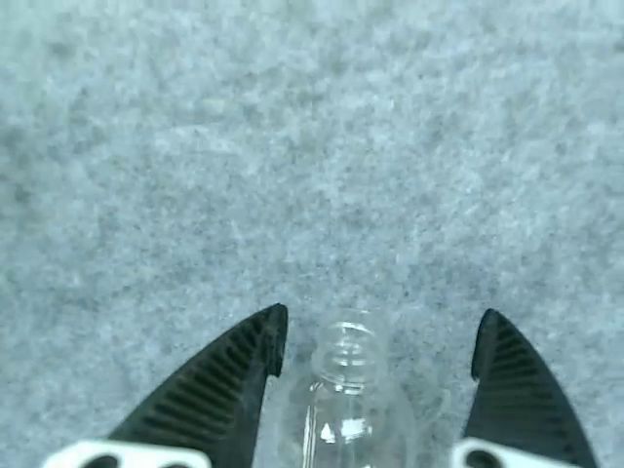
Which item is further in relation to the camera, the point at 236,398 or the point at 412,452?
the point at 412,452

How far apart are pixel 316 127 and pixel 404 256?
44 mm

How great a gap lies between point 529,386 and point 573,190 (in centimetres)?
6.0

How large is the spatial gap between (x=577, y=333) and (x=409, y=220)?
0.06m

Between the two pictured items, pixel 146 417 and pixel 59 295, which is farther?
pixel 59 295

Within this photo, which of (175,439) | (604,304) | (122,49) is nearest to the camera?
(175,439)

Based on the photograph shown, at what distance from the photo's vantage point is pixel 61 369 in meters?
0.13

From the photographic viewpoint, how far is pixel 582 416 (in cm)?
14.2

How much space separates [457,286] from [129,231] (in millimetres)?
95

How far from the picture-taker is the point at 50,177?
4.64 inches

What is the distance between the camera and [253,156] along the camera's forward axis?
118mm

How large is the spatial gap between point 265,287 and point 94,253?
0.05 metres

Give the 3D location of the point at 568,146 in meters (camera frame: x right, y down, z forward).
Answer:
(0.066, -0.024, 0.119)

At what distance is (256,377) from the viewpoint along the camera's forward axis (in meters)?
0.10

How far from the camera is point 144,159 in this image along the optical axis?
0.384 feet

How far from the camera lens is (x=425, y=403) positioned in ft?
0.46

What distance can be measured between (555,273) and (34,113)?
149 mm

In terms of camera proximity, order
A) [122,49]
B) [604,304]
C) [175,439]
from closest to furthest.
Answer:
[175,439] → [122,49] → [604,304]

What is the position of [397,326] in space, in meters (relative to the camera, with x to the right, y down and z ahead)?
(0.022, 0.028, 0.132)

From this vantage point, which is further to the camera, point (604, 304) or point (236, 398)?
point (604, 304)

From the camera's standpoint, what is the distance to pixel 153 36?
10.9 cm

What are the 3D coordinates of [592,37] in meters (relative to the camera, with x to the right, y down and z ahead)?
(0.069, -0.050, 0.112)

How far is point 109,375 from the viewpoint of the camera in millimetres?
135
